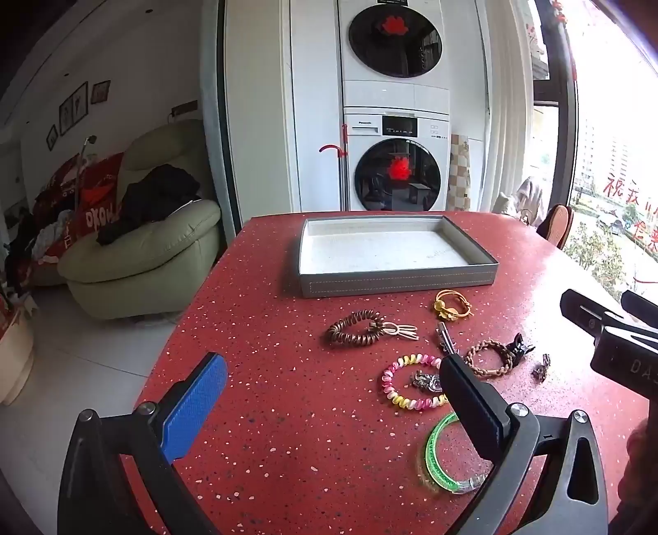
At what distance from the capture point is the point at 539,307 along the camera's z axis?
0.915 ft

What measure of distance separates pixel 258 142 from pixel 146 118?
1583 mm

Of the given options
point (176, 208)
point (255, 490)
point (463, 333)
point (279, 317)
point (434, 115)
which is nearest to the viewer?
point (255, 490)

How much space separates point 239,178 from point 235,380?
40.98 inches

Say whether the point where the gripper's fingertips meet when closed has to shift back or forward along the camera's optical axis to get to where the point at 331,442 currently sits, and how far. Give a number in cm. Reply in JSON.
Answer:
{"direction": "forward", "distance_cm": 4.0}

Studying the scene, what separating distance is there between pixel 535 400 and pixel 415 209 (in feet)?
4.46

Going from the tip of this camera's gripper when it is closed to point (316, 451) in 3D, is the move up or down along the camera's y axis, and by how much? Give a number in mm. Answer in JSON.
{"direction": "down", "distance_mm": 96}

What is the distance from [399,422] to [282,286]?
24.4cm

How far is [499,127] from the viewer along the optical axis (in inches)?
36.82

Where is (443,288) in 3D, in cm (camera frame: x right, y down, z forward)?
(15.7, 0.9, 33.2)

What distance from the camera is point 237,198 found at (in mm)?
1090

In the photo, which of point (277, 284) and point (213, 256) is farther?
point (213, 256)

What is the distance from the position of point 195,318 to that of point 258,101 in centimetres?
97.7

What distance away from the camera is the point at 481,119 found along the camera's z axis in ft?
3.87

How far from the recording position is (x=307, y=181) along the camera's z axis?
1346 millimetres

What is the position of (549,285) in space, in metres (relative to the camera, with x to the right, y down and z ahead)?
(0.375, 0.007, 0.319)

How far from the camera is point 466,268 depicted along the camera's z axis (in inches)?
12.39

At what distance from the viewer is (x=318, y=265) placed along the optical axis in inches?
15.69

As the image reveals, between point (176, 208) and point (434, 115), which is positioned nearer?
point (176, 208)

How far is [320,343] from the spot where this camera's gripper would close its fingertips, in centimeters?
13.7

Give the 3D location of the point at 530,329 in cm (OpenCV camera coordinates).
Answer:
(25.6, 6.1, 24.9)

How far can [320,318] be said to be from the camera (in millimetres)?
297

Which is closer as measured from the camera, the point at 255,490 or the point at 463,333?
the point at 255,490

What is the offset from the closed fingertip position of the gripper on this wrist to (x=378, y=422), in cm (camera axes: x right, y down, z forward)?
(3.9, 8.1, 5.3)

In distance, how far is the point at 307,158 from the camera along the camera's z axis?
1272mm

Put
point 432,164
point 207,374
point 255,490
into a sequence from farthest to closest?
point 432,164 > point 255,490 > point 207,374

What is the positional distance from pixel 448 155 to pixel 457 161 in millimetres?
106
